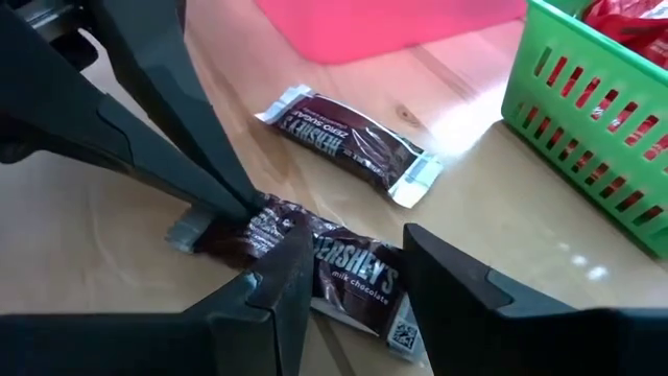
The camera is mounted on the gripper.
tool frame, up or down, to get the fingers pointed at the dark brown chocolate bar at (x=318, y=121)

up

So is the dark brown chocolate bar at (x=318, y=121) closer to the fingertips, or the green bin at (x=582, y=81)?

the dark brown chocolate bar

